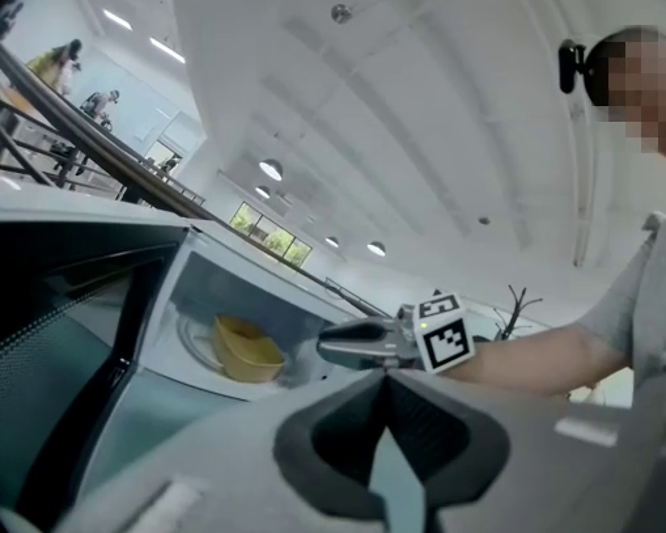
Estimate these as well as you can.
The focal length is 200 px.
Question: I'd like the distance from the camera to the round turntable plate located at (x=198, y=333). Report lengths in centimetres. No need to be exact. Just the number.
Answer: 36

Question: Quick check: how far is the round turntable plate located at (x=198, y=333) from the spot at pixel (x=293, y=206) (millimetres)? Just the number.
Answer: 6663

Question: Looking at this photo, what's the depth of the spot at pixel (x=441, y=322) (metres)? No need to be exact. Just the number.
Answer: 0.19

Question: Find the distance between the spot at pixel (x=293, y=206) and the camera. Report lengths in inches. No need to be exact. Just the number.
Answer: 259

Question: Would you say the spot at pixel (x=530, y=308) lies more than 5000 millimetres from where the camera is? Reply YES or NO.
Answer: NO

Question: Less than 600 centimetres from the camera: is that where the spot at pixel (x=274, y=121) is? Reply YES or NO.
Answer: YES

